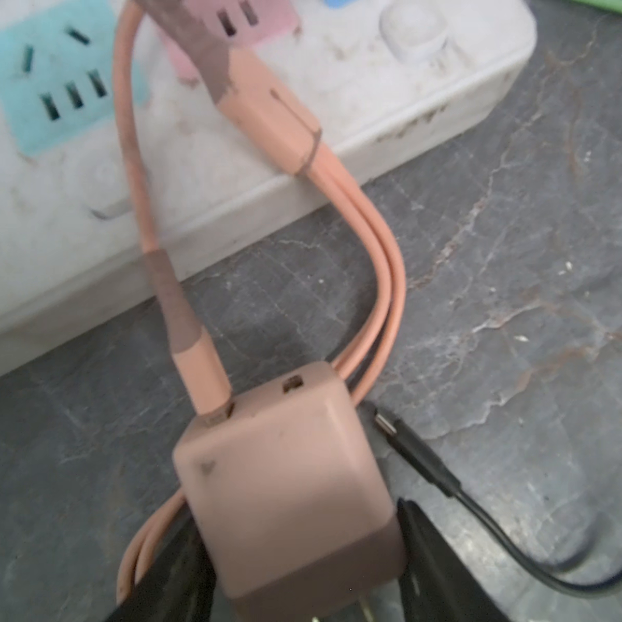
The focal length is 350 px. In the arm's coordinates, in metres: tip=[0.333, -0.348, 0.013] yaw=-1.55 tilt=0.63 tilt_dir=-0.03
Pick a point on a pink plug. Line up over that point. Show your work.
Pink plug: pixel (289, 485)
Spot straight below the gripper: (309, 510)
Offset right in the image ≈ -0.005 m
Offset up in the image ≈ 0.012 m
Image right, in the arm's axes = (cos(yaw), sin(yaw)) = (cos(-1.55), sin(-1.55)) = (0.021, -1.000)
Image up, in the arm's axes = (-sin(yaw), cos(yaw)) = (1.000, 0.021)
Move = offset right · image right + offset up · image up = -0.005 · (0.021, -1.000) + 0.012 · (1.000, 0.021) = (0.012, 0.005) m
New position = tip + move = (0.333, -0.348) + (0.012, 0.005) = (0.345, -0.343) m
Length of the move = √(0.012² + 0.005²) = 0.013 m
Lined up before the move (within 0.02 m)? 0.013 < 0.02, so yes
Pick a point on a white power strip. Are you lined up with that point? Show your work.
White power strip: pixel (435, 91)
Spot straight below the gripper: (309, 510)
Offset right in the image ≈ 0.032 m
Offset up in the image ≈ 0.100 m
Image right, in the arm's axes = (cos(yaw), sin(yaw)) = (cos(-1.55), sin(-1.55)) = (0.021, -1.000)
Image up, in the arm's axes = (-sin(yaw), cos(yaw)) = (1.000, 0.021)
Move = offset right · image right + offset up · image up = 0.032 · (0.021, -1.000) + 0.100 · (1.000, 0.021) = (0.101, -0.030) m
New position = tip + move = (0.333, -0.348) + (0.101, -0.030) = (0.434, -0.378) m
Length of the move = √(0.101² + (-0.030)²) = 0.105 m
Lined up (within 0.02 m)? 0.105 ≥ 0.02, so no
